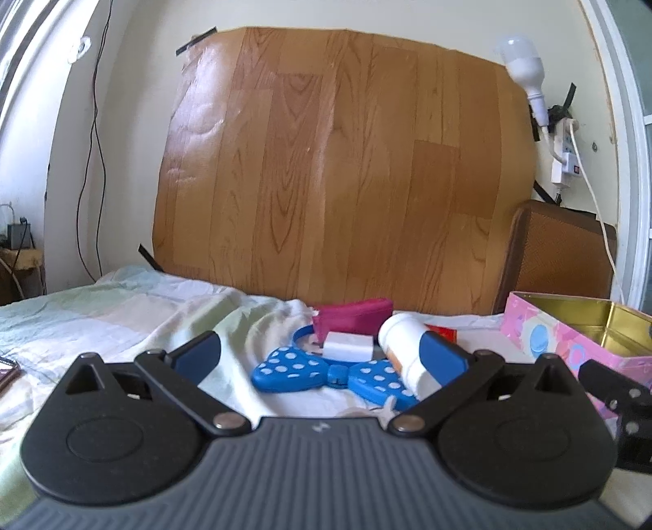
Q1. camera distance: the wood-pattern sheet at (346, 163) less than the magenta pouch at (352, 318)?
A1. no

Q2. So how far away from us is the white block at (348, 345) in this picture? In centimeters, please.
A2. It's roughly 33 cm from the lens.

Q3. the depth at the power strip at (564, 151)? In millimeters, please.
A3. 443 mm, roughly.

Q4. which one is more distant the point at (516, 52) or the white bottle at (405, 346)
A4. The point at (516, 52), I'd say.

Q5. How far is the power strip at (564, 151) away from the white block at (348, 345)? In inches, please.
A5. Looks like 23 in.

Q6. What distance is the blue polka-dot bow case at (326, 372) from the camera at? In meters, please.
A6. Maybe 0.28 m.

